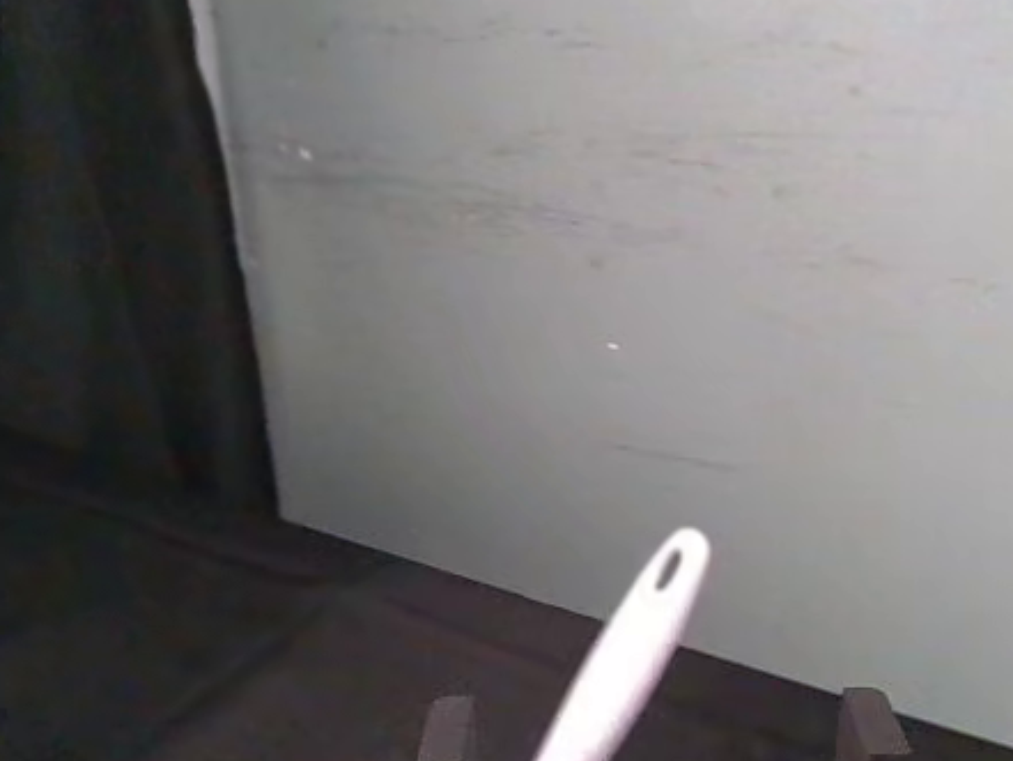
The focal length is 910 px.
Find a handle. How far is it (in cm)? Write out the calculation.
Position in the image: (630, 656)
Opposite edges: (553, 722), (612, 754)
Size in the image = sqrt((612 - 553)^2 + (754 - 722)^2) = 67 px
Actual size: about 1.5 cm
Depth = focal length * actual size / size in the image = 910 * 1.5 / 67 = 20.4 cm
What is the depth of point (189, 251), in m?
0.86
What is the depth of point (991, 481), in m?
0.66
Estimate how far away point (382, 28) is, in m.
0.75
